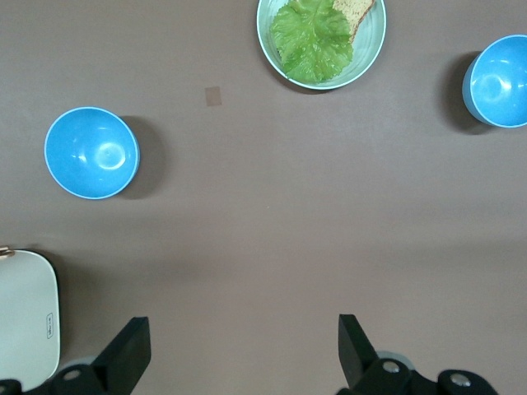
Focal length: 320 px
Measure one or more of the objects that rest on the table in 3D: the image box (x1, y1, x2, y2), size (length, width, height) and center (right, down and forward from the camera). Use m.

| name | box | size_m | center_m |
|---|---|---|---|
| blue bowl | [44, 107, 140, 199] | [0.130, 0.130, 0.051] | [-0.258, -0.069, 0.496] |

